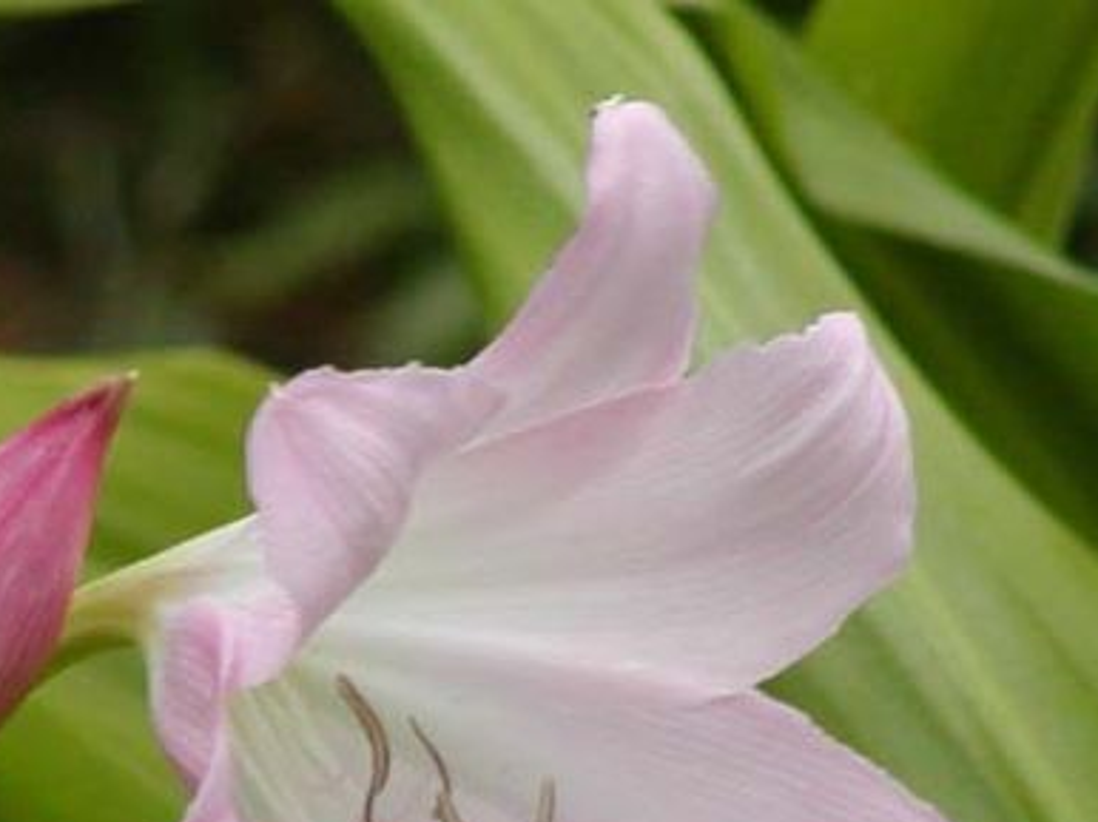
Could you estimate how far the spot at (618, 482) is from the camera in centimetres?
53.3 cm.
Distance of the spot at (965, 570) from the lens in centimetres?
76.9 cm.
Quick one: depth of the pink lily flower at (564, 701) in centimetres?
54.4 cm.
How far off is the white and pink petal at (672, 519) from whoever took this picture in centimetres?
53.4 cm.
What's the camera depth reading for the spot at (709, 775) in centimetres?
54.3 cm.
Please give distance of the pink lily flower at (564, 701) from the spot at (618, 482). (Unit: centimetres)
2.4 cm.
